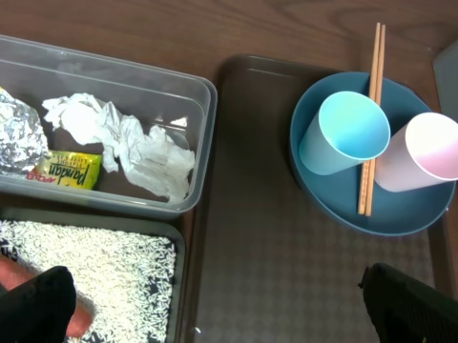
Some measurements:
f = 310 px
**Question:** Which way should I jog the tool to line it up with the foil wrapper at (14, 139), left or right?
**Answer:** left

**Question:** How far forward of the tool tip is the large round blue plate at (406, 211), along the tool axis?
**Answer:** 23.4 cm

**Question:** Is my hand nearer to the pink cup at (427, 158) or to the light blue cup at (346, 137)?
**Answer:** the light blue cup

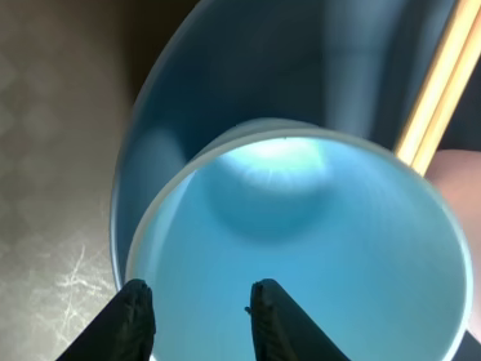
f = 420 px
**Question:** Which way should I jog the tool to line it up with the light blue cup at (295, 208), left or right?
**Answer:** right

**Question:** How far forward of the tool tip is the light blue cup at (295, 208), along the tool axis?
**Answer:** 6.5 cm

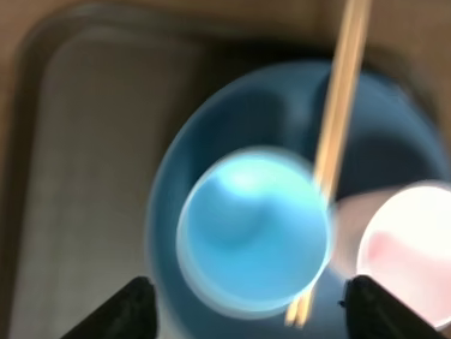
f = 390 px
**Question:** How far forward of the tool tip is the light blue cup at (253, 242), along the tool axis?
**Answer:** 11.2 cm

